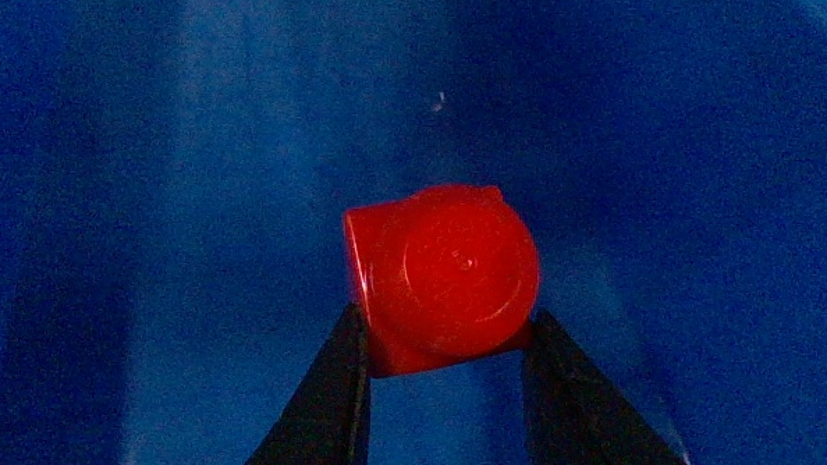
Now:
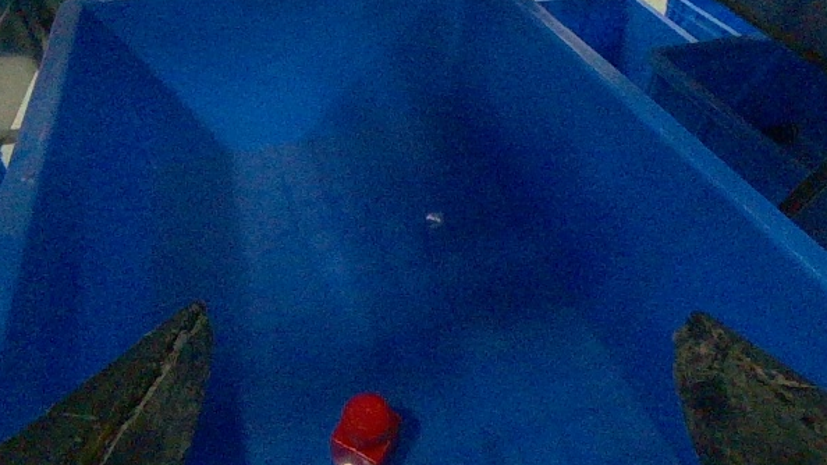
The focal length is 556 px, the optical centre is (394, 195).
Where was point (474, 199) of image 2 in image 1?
[485, 87]
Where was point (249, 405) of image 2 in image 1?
[146, 311]
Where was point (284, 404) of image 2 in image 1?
[192, 316]
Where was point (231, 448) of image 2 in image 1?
[111, 365]
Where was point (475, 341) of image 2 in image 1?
hidden
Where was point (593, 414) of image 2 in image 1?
hidden
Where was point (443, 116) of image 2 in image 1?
out of view
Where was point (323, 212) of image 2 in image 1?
[289, 74]
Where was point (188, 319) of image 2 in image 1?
on the gripper
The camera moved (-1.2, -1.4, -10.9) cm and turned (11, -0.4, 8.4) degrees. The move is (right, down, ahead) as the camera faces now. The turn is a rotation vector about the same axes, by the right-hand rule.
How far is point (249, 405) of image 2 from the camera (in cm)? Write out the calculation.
In image 1: (146, 311)
Lens distortion: small
Corrected for the turn = (146, 311) rotated by (-11, 0.4, -8.4) degrees = (163, 466)
Shift in x = 163 - 249 = -86 px
Pixels from centre = 163 - 394 = -231 px
Depth = (focal length * move right - pixels from centre * move ahead) / shift = (556 * (-1.2) - (-231) * (-10.9)) / (-86) = (-667.2 - 2517.9) / (-86) = -3185.1 / (-86) = 37.0 cm
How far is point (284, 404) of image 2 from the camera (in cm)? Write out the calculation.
In image 1: (192, 316)
Lens distortion: small
Corrected for the turn = (192, 316) rotated by (-11, 0.4, -8.4) degrees = (212, 464)
Shift in x = 212 - 284 = -72 px
Pixels from centre = 212 - 394 = -182 px
Depth = (focal length * move right - pixels from centre * move ahead) / shift = (556 * (-1.2) - (-182) * (-10.9)) / (-72) = (-667.2 - 1983.8) / (-72) = -2651 / (-72) = 36.8 cm
